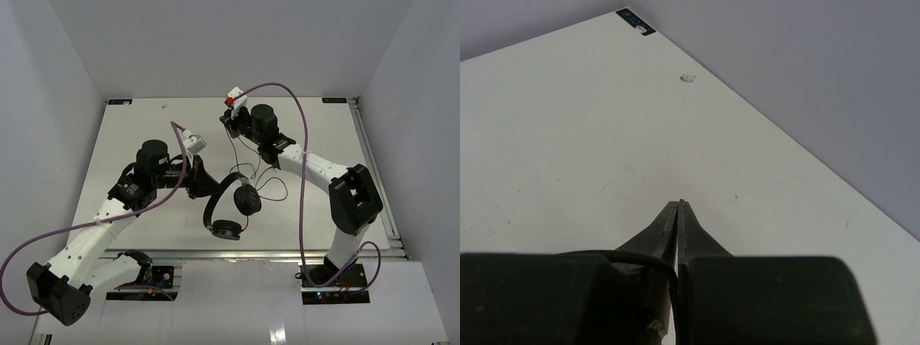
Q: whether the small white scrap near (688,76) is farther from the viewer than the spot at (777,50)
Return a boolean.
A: true
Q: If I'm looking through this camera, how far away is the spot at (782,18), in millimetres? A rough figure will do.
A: 405 mm
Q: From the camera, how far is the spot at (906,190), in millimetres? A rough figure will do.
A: 405 mm
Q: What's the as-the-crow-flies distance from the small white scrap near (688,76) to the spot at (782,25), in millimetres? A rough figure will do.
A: 203 mm
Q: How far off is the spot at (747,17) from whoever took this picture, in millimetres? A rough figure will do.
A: 445 mm
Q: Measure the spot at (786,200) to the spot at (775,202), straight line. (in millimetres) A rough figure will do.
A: 20 mm
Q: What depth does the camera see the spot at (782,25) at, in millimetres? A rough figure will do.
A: 410 mm
